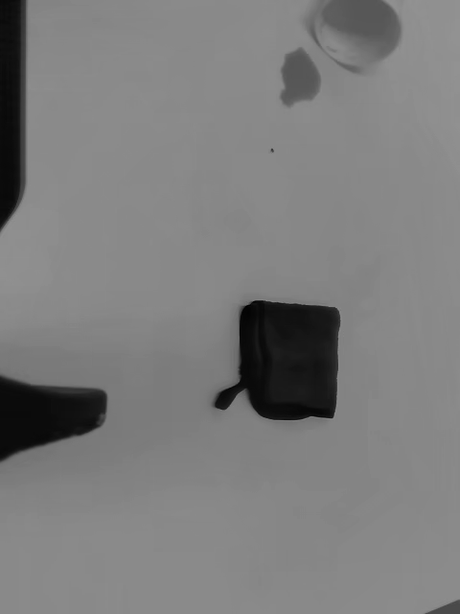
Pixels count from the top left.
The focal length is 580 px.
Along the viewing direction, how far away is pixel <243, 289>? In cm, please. 56.7 centimeters
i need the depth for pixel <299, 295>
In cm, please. 60.1 centimeters
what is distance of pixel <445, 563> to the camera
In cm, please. 69.3 centimeters
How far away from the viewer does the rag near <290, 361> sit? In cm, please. 56.7 centimeters
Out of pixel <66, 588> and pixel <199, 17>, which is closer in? Pixel <66, 588>
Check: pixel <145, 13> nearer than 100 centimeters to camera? Yes
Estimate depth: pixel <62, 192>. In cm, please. 47.9 centimeters
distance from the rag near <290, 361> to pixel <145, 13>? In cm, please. 34.5 centimeters
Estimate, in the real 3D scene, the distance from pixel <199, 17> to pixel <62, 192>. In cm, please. 22.2 centimeters
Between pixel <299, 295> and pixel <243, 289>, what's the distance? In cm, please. 6.8 centimeters
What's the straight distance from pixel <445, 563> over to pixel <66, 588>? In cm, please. 45.4 centimeters
